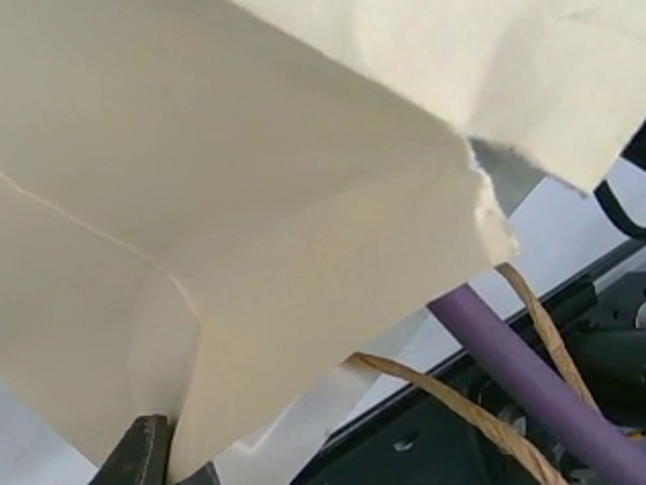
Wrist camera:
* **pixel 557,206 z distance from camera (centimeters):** 54.5
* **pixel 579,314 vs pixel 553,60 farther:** pixel 579,314
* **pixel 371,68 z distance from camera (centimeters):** 10.9
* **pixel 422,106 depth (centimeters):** 10.8
